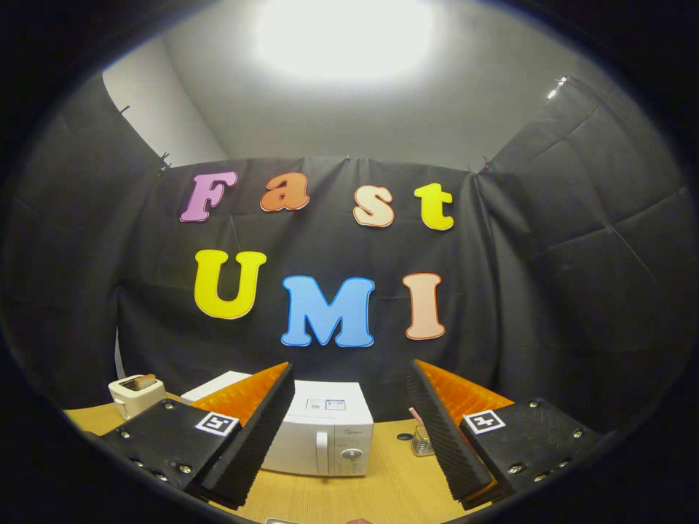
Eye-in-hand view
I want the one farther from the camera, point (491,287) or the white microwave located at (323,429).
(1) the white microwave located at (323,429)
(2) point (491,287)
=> 2
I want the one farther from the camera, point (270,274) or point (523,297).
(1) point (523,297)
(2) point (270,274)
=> 2
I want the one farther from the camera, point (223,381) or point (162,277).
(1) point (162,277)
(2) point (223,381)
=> 1
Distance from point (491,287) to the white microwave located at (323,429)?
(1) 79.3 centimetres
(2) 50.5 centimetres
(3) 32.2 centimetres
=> 1
